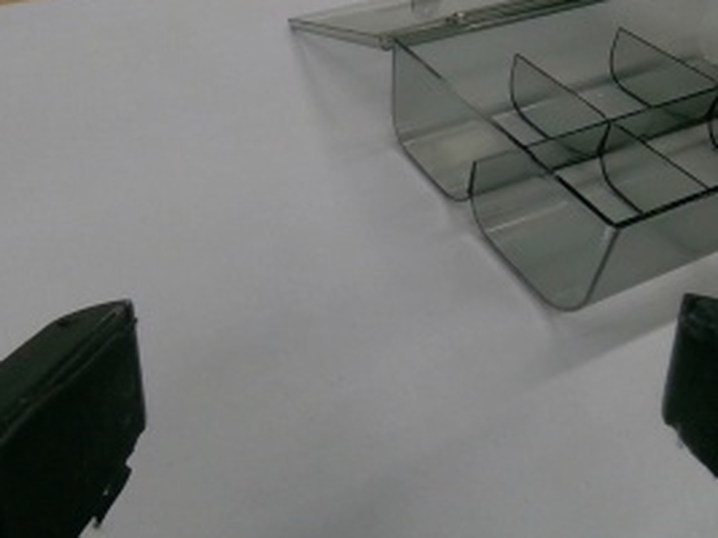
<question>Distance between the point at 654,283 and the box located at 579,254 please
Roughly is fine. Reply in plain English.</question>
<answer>5 cm</answer>
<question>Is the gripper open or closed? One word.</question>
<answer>Open</answer>
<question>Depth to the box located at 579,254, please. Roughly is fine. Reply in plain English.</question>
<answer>Its depth is about 17 cm.</answer>
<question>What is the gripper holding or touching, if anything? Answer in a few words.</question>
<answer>Nothing visible</answer>
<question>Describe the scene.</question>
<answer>A transparent, grey-tinted plastic organizer with divided compartments sits at the upper right on a plain white surface. Part of it extends out of view, and a clear flap or lid lies at its back. Two dark gripper fingers are visible at the lower left and right edges, with empty surface between them.</answer>
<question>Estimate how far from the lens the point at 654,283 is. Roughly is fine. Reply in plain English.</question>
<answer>Looks like 20 cm.</answer>
